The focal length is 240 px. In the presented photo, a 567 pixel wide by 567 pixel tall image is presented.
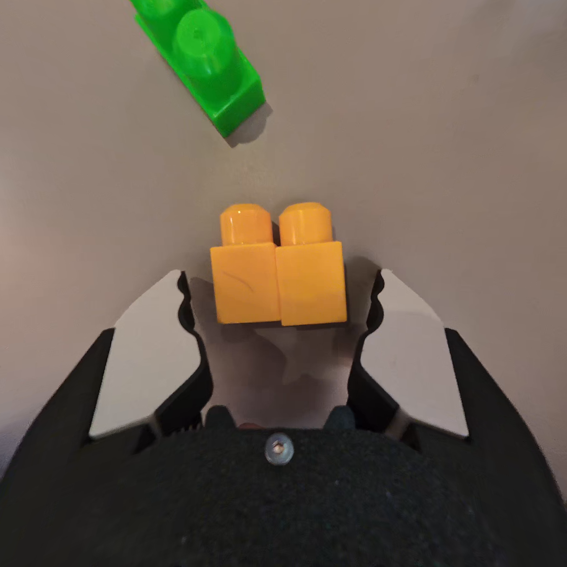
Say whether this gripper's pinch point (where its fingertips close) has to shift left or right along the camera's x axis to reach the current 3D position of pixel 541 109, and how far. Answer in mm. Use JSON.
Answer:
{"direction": "right", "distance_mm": 137}

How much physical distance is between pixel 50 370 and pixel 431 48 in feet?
0.994

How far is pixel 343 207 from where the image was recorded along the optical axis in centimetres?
13.9

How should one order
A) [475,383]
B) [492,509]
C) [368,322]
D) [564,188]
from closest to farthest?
1. [492,509]
2. [475,383]
3. [368,322]
4. [564,188]

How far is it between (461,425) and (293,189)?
127 millimetres

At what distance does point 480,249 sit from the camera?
13.5 centimetres

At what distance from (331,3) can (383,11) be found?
28 millimetres

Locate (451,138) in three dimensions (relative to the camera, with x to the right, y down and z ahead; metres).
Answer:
(0.092, -0.080, 0.130)

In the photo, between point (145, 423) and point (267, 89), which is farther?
point (267, 89)

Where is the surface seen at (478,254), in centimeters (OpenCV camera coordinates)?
(11.1, -1.7, 13.5)

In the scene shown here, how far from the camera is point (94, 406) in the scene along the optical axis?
6.0 cm

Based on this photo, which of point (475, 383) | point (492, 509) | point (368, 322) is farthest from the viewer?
point (368, 322)

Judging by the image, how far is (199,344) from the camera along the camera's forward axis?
0.255ft

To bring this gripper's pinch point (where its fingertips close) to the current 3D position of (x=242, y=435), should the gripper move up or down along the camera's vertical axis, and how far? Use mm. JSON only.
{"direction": "down", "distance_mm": 42}

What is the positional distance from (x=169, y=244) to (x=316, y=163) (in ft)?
0.331

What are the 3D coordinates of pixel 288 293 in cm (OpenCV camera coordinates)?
(0.2, 0.5, 11.4)

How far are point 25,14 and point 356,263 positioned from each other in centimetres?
24.3

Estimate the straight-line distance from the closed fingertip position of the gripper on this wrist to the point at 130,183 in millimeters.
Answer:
106

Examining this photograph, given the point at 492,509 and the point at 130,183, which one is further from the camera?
the point at 130,183

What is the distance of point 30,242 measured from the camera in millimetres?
154

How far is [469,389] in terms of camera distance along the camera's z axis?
64 millimetres

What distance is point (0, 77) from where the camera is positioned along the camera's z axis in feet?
0.473

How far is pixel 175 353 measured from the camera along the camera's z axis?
7.4 cm

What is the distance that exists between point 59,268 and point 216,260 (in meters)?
0.120

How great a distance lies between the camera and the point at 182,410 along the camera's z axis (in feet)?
0.216

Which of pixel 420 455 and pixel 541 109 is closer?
pixel 420 455

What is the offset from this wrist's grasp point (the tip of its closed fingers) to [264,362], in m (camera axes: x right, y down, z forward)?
(-0.011, 0.060, 0.008)
